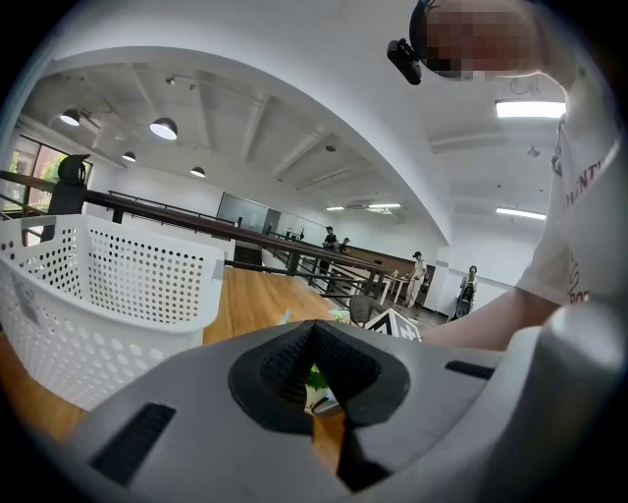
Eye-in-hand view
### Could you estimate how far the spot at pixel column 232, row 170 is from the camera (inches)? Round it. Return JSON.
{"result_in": 209}

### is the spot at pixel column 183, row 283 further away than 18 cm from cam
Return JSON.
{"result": true}

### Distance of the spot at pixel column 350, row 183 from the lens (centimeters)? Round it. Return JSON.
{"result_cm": 490}

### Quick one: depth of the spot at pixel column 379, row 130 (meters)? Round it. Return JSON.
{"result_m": 1.35}

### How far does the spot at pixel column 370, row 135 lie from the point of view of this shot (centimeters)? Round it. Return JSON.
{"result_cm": 127}

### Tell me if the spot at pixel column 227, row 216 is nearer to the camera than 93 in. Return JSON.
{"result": false}

